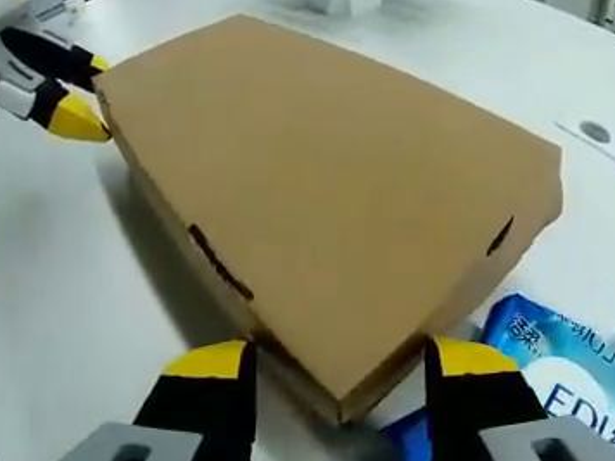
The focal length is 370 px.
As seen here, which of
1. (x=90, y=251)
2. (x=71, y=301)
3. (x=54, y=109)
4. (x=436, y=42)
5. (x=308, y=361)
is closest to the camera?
(x=308, y=361)

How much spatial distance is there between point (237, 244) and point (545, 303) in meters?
0.187

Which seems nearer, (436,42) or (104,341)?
(104,341)

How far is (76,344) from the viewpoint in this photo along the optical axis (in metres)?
0.195

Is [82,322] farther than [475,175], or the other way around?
[82,322]

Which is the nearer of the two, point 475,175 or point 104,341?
point 475,175

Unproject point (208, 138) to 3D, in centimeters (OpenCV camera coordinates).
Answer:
(-4.8, -4.2, 16.5)

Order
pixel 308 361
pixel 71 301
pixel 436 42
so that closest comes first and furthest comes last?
1. pixel 308 361
2. pixel 71 301
3. pixel 436 42

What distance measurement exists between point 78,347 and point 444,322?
215mm

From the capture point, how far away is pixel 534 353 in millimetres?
139

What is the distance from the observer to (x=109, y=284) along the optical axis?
225 millimetres

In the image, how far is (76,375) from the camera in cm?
18.1

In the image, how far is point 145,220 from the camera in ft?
0.856

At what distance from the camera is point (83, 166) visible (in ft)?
1.030

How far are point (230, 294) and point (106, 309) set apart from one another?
14.3 centimetres

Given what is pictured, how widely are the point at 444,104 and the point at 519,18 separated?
609 millimetres

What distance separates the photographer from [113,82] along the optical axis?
222 millimetres

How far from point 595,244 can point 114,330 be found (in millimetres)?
336

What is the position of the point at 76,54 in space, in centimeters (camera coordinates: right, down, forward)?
(-19.7, -13.7, 23.3)

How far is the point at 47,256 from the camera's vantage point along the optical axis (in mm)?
243

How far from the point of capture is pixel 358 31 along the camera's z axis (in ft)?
1.561

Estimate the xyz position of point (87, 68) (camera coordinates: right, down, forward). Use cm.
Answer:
(-18.8, -12.7, 24.2)

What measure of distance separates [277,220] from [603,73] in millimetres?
577
